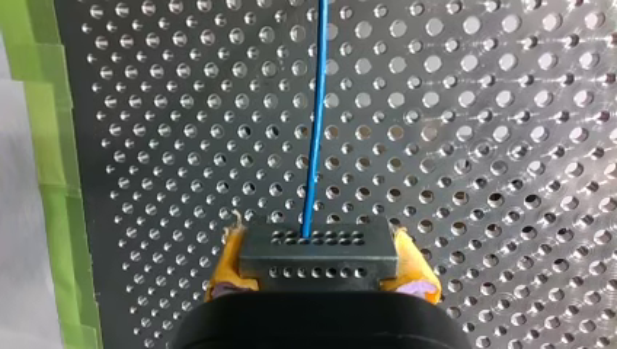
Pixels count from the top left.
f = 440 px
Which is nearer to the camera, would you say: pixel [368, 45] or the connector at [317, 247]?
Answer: The connector at [317, 247].
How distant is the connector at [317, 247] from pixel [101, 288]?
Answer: Roughly 31.7 cm.
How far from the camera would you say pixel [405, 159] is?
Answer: Roughly 27.3 cm.
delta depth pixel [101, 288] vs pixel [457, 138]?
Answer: Roughly 10.5 cm.
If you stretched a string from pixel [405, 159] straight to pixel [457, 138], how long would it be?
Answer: Roughly 3.3 cm.
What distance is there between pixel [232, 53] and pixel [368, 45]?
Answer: Roughly 8.7 cm.
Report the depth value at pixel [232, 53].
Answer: Roughly 28.1 cm.
